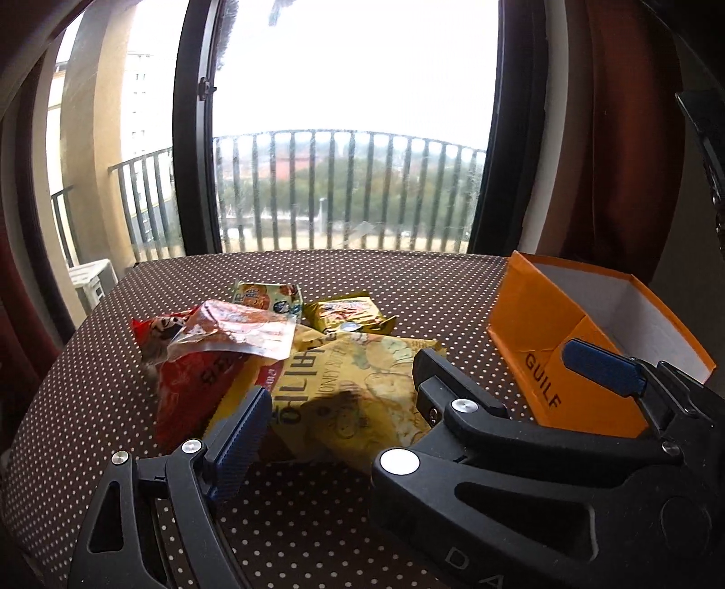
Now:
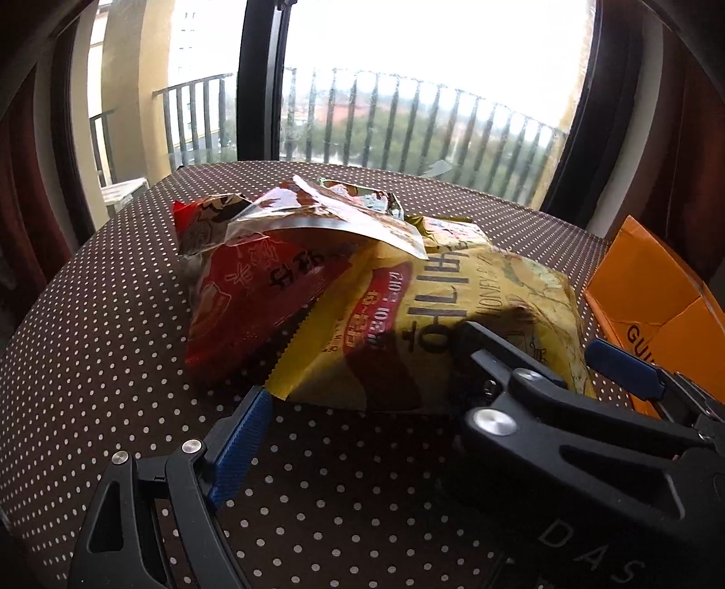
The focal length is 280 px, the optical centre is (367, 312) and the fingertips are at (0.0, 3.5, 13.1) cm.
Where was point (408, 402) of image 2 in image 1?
[287, 456]
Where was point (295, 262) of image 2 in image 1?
[215, 365]
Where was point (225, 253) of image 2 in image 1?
[169, 367]
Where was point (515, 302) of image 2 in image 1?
[345, 387]
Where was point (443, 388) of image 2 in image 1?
[303, 446]
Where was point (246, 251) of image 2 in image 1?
[182, 363]
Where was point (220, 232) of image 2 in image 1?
[165, 349]
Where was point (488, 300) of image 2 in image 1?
[325, 387]
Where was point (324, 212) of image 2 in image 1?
[219, 337]
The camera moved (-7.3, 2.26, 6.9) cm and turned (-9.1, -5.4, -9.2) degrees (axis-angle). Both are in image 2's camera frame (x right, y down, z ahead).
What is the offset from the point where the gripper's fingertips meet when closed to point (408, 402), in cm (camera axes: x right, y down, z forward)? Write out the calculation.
Match in image 1: (287, 456)
Lens distortion: too large to triangulate
Depth by eye ≈ 12.1 cm
Right of the camera = (x − centre x) × depth / focal length = (408 − 367) × 12.1 / 280 = 1.8 cm
Down from the camera = (y − centre y) × depth / focal length = (402 − 312) × 12.1 / 280 = 3.9 cm
From the fingertips = (right, down, depth) − fingertips = (1.8, 3.9, 12.1) − (0.0, 3.5, 13.1) = (1.8, 0.4, -1.0) cm
Between the fingers? yes
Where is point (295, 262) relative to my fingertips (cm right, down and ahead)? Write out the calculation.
Match in image 1: (215, 365)
Lens distortion: too large to triangulate
Depth by eye ≈ 13.7 cm
Right of the camera ≈ -3.6 cm
Down from the camera ≈ -2.6 cm
From the fingertips = (right, down, depth) − fingertips = (-3.6, -2.6, 13.7) − (0.0, 3.5, 13.1) = (-3.6, -6.1, 0.6) cm
Between the fingers? no
